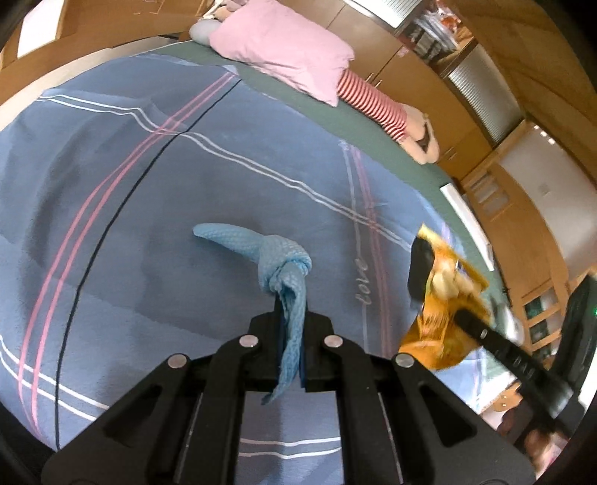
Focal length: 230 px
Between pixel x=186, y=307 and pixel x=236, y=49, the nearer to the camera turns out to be pixel x=186, y=307.
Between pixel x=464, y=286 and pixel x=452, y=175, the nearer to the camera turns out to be pixel x=464, y=286.
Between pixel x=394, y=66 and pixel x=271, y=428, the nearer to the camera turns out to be pixel x=271, y=428.
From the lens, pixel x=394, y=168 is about sixty-three centimetres away.
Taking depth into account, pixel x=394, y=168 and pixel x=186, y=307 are sixty-seven centimetres apart.
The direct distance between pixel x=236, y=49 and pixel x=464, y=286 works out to seventy-eight centimetres.
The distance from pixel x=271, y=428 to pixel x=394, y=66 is one hundred forty-nine centimetres.
